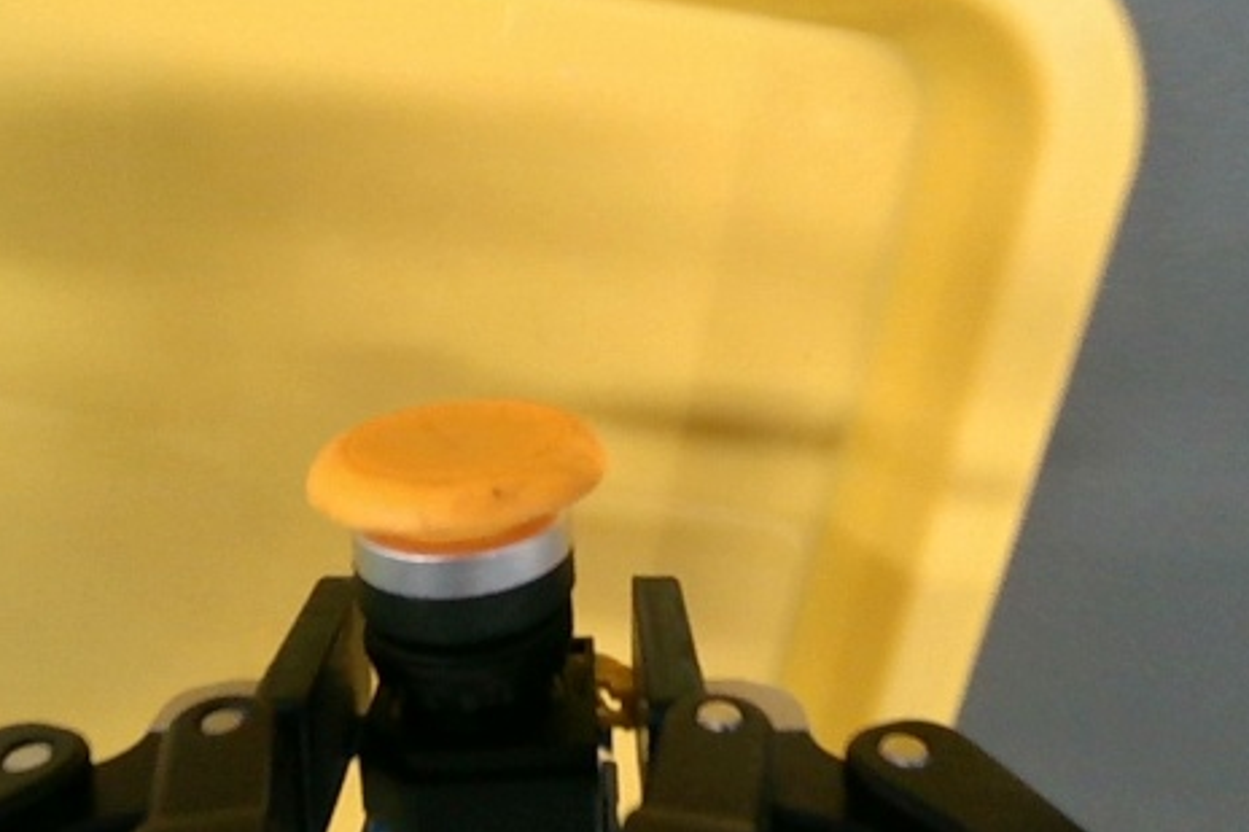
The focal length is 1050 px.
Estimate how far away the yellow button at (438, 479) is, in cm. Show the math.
True size ≈ 3.9 cm
Endpoints: (305, 488), (606, 469)
Apparent size = √((606 − 305)² + (488 − 469)²) = 302 px
Distance from the camera = focal length × true size ÷ apparent size = 1050 × 3.9 ÷ 302 = 13.6 cm
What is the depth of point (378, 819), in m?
0.132
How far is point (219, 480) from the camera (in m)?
0.211
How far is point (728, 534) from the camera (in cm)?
21.1
